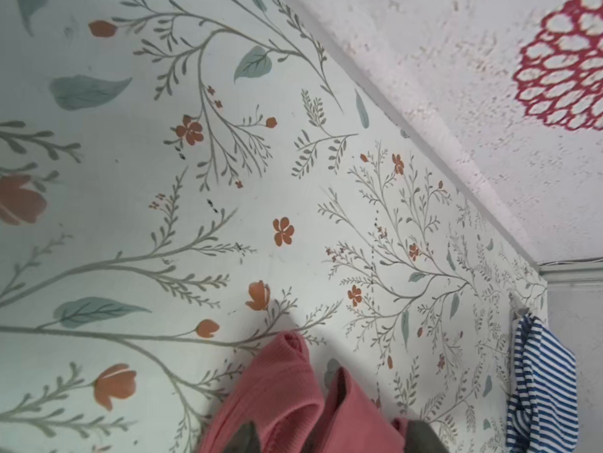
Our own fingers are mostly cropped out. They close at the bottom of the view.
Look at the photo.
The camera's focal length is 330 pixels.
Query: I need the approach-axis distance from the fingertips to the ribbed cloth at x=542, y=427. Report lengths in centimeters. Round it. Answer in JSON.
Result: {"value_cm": 22}
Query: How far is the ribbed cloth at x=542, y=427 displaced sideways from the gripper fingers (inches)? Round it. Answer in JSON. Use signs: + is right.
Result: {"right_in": 10}
